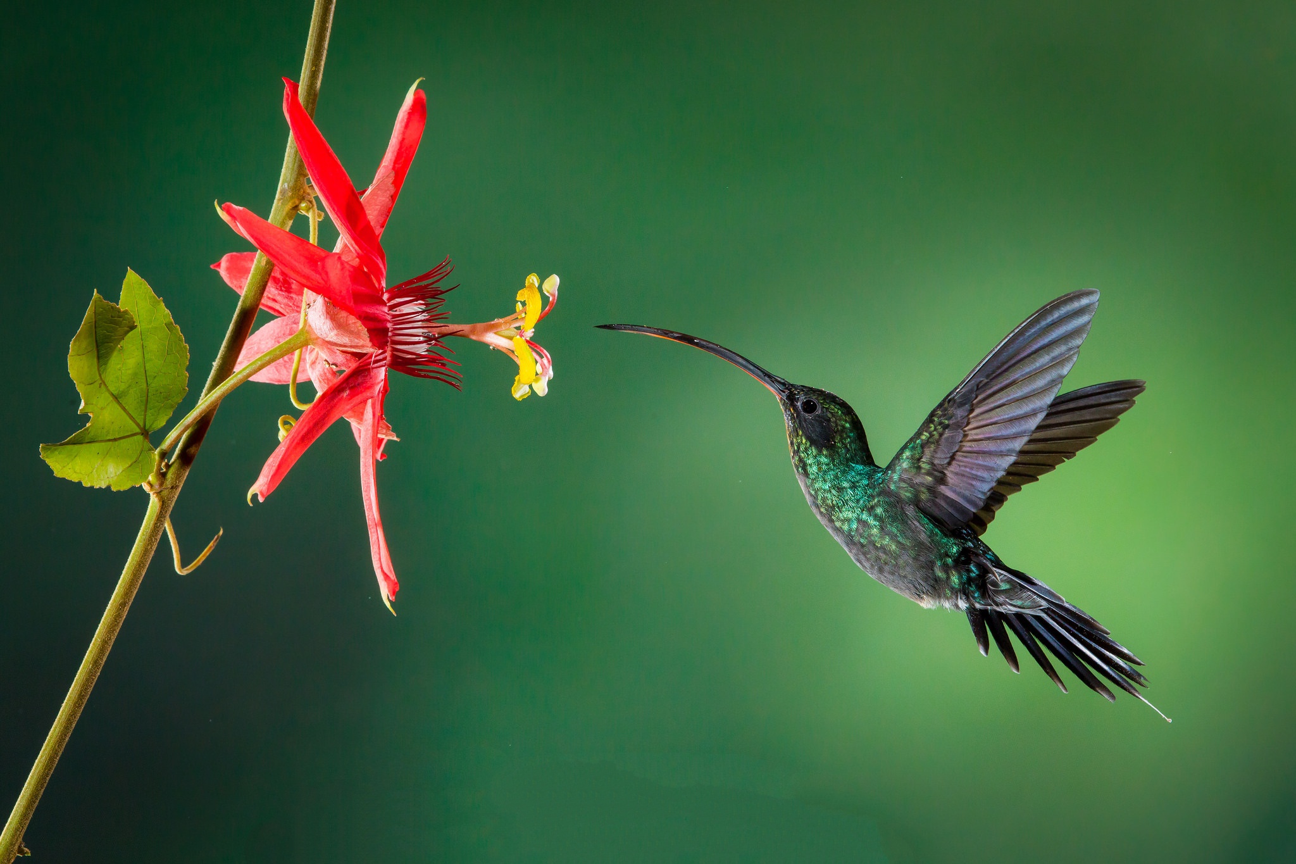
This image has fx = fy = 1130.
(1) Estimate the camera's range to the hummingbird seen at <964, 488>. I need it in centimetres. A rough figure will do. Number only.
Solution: 23
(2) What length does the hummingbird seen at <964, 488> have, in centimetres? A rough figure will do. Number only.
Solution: 14
